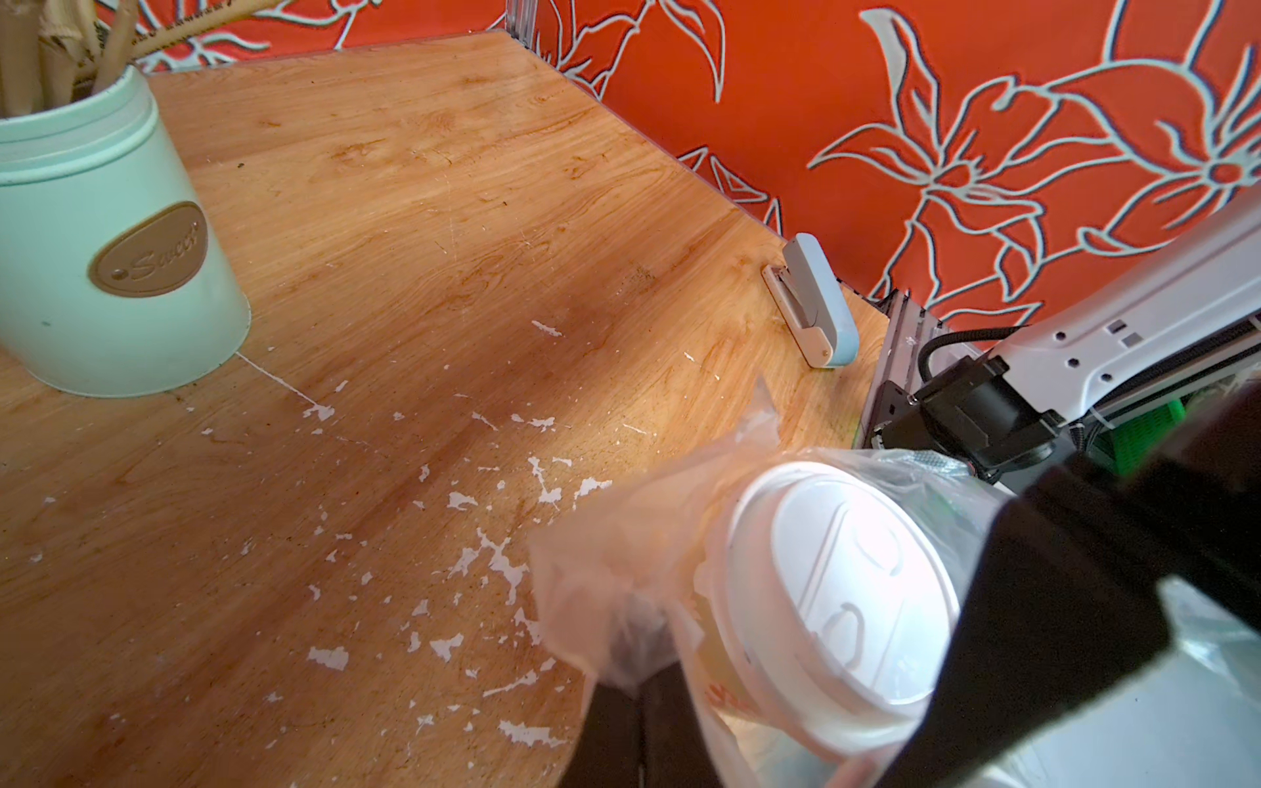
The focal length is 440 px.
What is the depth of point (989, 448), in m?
0.369
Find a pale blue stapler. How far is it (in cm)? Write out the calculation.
Location: (811, 306)
Edges: (784, 246), (844, 365)
Size in the image = √((844 − 784)² + (365 − 246)²) = 133 px
True size ≈ 15.1 cm
Depth = focal length × true size / size in the image = 440 × 15.1 / 133 = 50.0 cm
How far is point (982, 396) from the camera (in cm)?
36.5
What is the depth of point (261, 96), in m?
0.426
